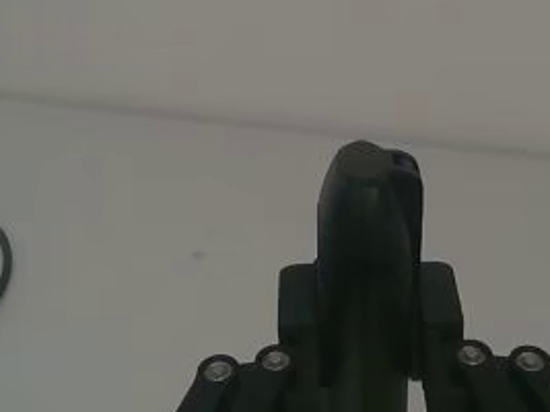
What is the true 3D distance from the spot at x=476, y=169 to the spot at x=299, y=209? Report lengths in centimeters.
13.4
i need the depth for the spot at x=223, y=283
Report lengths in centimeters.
44.2
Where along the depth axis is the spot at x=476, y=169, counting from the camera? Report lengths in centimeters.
55.1
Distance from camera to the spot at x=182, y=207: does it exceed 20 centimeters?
yes
